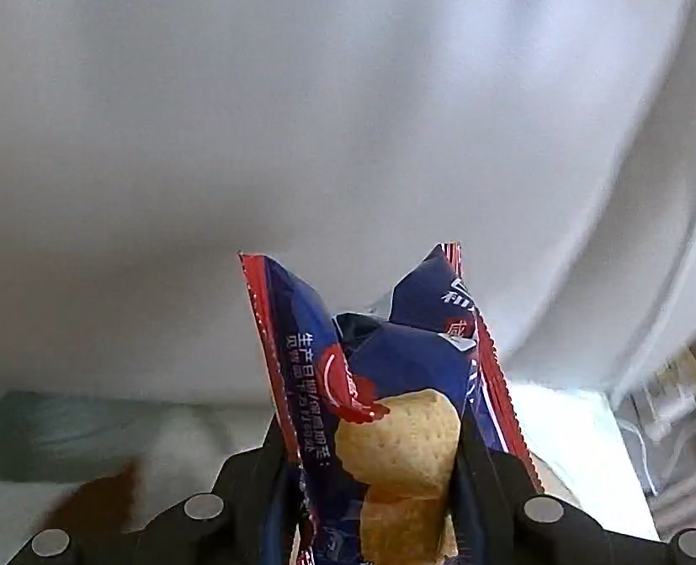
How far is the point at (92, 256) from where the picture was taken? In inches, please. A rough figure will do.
9 inches.

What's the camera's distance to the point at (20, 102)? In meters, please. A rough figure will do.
0.16 meters.

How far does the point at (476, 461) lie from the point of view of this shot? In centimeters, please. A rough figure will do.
9 centimeters.

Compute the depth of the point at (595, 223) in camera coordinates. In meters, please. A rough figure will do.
0.34 meters.

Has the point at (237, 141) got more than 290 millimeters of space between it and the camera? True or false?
False.

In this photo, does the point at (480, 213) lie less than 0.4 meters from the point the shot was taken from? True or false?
True.

